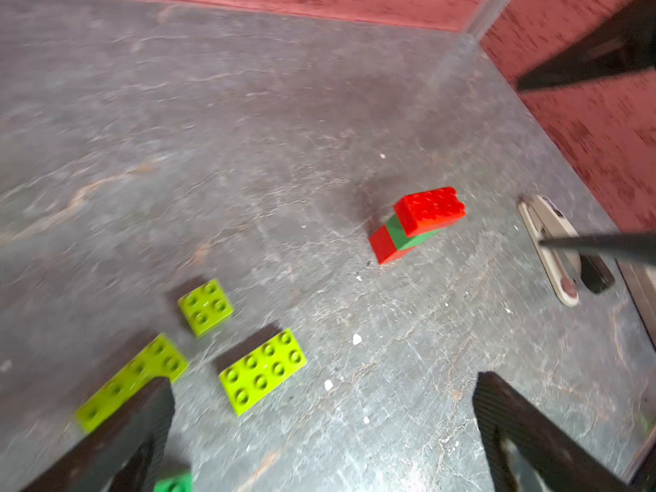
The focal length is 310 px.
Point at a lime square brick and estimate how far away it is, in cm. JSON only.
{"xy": [206, 307], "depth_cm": 25.1}
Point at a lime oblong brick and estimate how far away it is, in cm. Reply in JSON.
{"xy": [160, 361], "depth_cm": 22.4}
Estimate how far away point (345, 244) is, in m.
0.350
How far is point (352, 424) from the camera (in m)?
0.268
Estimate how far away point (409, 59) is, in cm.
59.3
